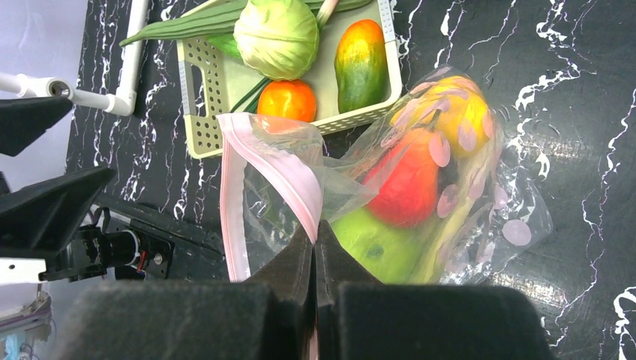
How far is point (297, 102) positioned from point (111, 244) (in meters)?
0.409

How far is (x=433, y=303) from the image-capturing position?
0.033 m

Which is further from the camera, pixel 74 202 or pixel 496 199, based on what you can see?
pixel 496 199

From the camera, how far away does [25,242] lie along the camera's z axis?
0.238m

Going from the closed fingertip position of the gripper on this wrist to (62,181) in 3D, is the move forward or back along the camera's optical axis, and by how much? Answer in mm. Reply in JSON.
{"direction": "forward", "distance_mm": 88}

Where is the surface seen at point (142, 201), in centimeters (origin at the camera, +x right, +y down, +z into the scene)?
(-33.4, 3.4, 61.2)

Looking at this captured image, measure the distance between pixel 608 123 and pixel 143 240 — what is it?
68.5cm

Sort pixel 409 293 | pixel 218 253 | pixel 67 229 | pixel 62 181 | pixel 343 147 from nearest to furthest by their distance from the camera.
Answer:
pixel 409 293
pixel 62 181
pixel 67 229
pixel 343 147
pixel 218 253

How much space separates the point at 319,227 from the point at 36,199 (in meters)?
0.221

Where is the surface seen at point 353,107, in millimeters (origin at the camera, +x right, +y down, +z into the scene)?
(41, -89, 381)

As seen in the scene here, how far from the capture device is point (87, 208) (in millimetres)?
261

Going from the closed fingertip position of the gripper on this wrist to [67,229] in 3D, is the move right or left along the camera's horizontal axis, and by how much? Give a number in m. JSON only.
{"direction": "left", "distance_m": 0.200}

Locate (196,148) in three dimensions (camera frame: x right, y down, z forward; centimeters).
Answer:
(-16.8, -4.8, 44.8)

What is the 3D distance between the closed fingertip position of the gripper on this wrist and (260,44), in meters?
0.278

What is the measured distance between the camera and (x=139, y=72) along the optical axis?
61.7cm

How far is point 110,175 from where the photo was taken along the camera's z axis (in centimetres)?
26.1

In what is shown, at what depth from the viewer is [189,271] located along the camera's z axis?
0.560m

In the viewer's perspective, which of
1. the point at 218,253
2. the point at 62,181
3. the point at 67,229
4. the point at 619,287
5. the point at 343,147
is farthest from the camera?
the point at 218,253

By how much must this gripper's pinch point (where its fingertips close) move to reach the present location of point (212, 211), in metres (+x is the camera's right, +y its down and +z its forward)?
(-0.173, 0.027, 0.386)

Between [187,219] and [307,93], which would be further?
[187,219]

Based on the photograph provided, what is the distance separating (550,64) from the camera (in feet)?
1.115

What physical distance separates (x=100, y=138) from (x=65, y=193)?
20.26 inches

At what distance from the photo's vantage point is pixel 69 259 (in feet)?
1.575

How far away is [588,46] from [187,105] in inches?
18.65

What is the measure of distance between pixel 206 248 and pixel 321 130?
29.7cm

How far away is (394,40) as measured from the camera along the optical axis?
0.328 m

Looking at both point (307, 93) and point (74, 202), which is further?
point (307, 93)
